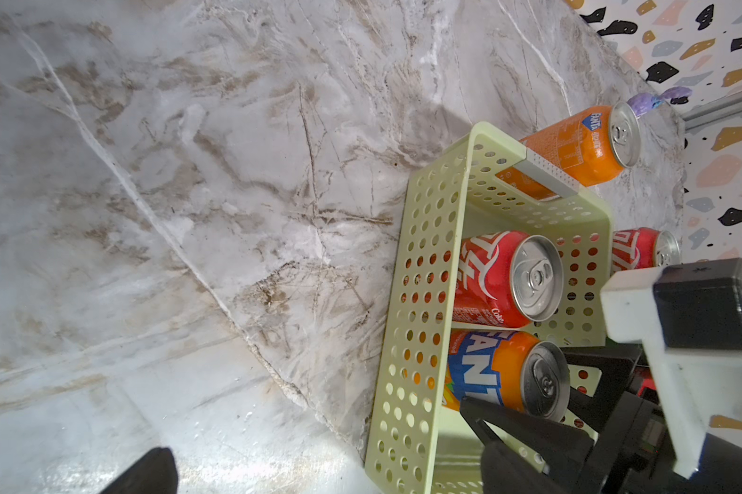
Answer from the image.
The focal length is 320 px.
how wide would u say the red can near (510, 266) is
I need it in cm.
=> 7.0 cm
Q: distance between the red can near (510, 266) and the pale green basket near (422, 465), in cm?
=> 13.8 cm
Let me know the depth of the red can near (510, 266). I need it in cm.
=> 20.4 cm
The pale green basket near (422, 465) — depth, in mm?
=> 218 mm
